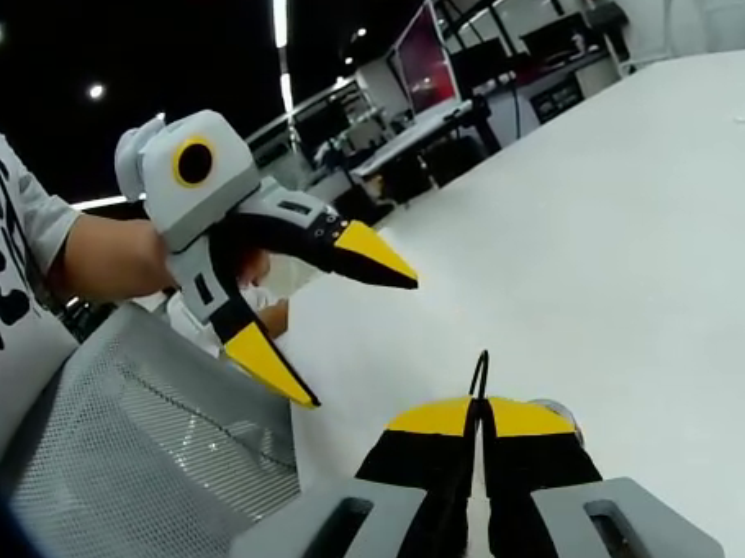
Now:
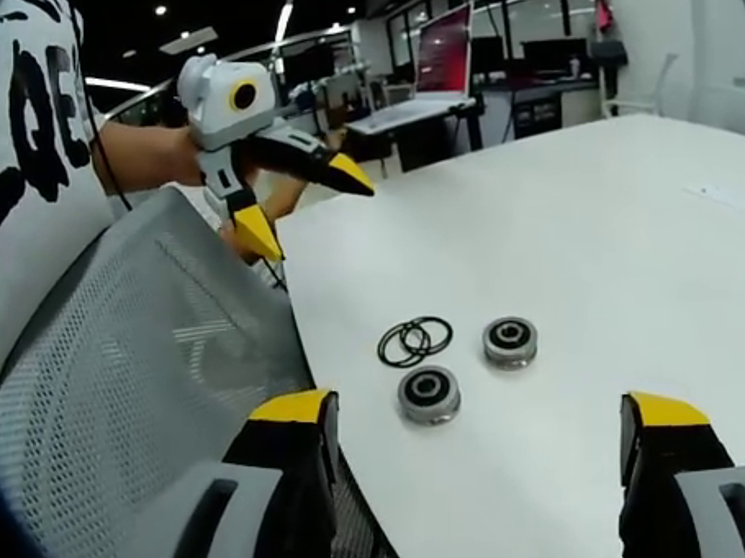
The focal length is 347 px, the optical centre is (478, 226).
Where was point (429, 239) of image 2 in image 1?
[435, 282]
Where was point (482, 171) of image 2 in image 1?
[502, 174]
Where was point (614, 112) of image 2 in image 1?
[632, 71]
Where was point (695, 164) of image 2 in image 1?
[735, 91]
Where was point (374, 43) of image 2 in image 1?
[381, 84]
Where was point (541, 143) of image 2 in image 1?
[560, 124]
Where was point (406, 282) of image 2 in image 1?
[406, 349]
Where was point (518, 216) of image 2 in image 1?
[540, 221]
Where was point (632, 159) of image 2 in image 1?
[664, 109]
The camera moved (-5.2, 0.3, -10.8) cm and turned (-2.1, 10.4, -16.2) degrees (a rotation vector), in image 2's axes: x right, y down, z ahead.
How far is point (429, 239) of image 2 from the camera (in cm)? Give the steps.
Match in image 1: (435, 282)
Lens distortion: small
Corrected for the turn = (435, 282) rotated by (2.1, -10.4, 16.2) degrees = (357, 247)
Shift in x = 357 - 429 = -72 px
Pixels from centre = 357 - 478 = -121 px
Depth = (focal length · move right - pixels from centre · move ahead) / shift = (347 · (-5.2) - (-121) · (-10.8)) / (-72) = (-1804.4 - 1306.8) / (-72) = -3111.2 / (-72) = 43.2 cm
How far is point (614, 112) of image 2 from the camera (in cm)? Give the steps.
Match in image 1: (632, 71)
Lens distortion: too large to triangulate
Depth ≈ 227.8 cm
